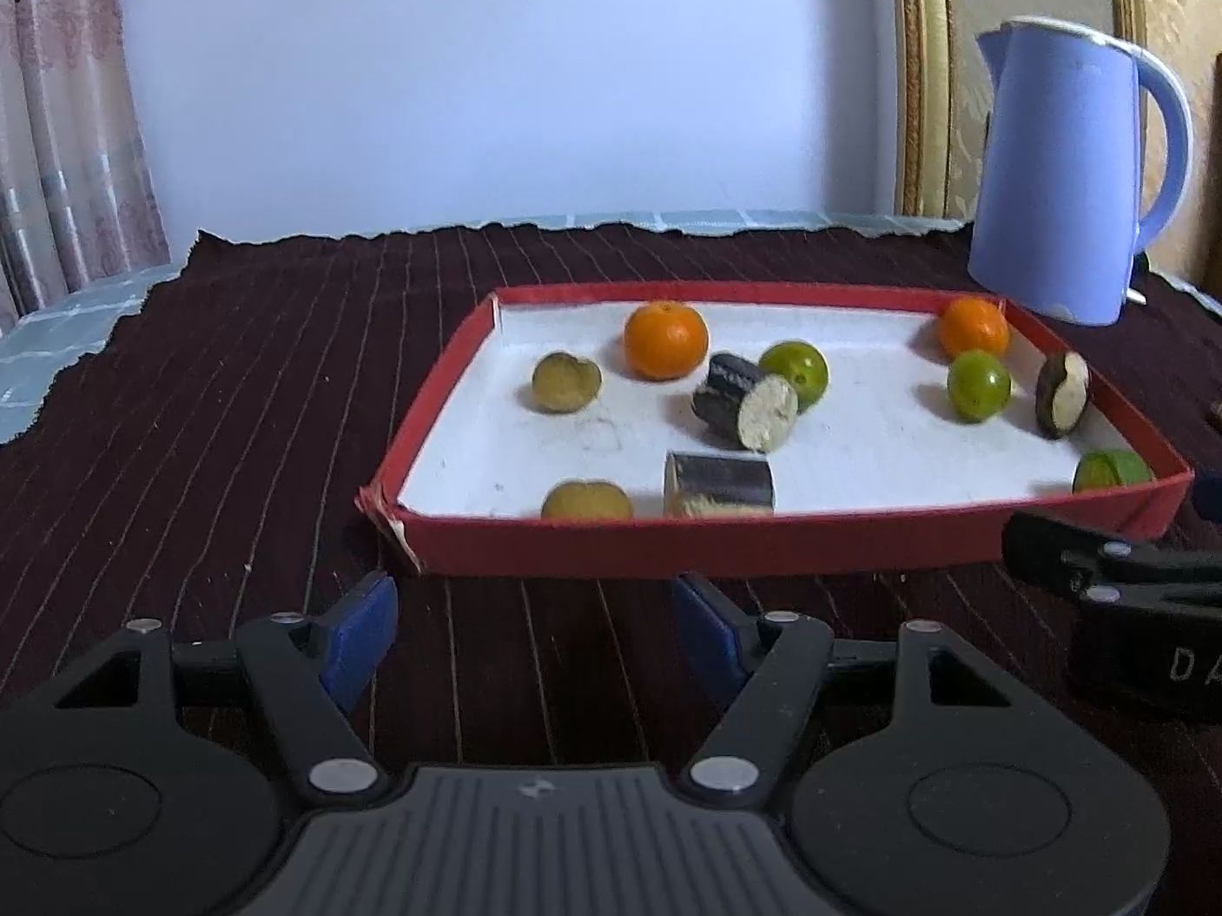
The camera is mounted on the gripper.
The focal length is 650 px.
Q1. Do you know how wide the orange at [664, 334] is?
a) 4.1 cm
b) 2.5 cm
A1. a)

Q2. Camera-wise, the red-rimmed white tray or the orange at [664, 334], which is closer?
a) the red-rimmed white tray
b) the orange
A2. a)

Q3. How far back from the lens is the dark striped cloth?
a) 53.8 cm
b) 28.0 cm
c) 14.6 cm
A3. b)

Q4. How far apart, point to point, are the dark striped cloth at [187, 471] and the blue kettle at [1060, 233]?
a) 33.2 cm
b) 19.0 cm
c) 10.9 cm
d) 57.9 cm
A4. d)

